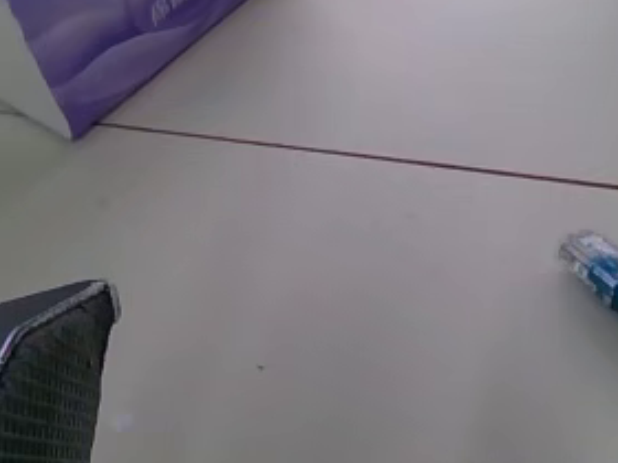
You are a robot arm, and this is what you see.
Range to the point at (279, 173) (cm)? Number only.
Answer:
27.3
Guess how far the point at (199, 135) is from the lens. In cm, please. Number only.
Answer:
29.1
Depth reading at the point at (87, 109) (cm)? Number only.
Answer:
29.7
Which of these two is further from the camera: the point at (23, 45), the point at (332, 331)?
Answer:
point at (23, 45)
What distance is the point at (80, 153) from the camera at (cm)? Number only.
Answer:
29.3
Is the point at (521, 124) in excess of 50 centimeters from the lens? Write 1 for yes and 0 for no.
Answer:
0
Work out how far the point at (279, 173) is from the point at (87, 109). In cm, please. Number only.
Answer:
7.5
